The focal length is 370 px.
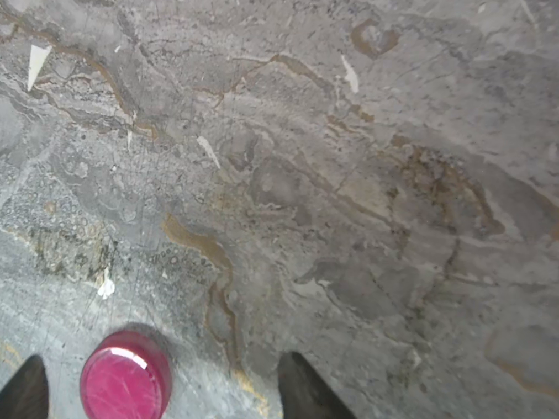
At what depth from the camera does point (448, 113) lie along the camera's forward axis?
13.8 cm

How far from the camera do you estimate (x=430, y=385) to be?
0.143 meters

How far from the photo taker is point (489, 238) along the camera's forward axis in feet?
0.461

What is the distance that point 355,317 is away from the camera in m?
0.141

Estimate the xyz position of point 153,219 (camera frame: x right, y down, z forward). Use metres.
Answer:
(-0.048, 0.004, 0.135)

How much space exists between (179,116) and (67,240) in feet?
0.215

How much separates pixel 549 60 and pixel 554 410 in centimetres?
9.7

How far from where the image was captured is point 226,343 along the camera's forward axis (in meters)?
0.139

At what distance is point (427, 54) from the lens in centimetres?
13.6

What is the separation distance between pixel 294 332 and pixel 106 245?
75mm

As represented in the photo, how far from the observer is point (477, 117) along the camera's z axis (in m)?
0.138

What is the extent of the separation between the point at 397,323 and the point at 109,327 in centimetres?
10.1

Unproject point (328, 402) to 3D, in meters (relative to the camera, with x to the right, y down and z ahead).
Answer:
(0.008, 0.035, 0.085)

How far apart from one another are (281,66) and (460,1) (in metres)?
0.058

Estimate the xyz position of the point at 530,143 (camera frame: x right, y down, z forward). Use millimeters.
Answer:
(72, -20, 139)

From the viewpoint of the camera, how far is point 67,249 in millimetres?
134

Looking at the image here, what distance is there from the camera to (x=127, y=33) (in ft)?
0.428

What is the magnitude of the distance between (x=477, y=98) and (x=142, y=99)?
0.112m
